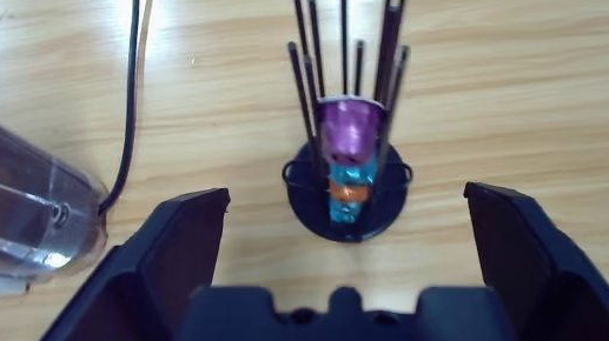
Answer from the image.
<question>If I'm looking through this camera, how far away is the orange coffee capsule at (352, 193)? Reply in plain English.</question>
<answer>About 218 millimetres.</answer>
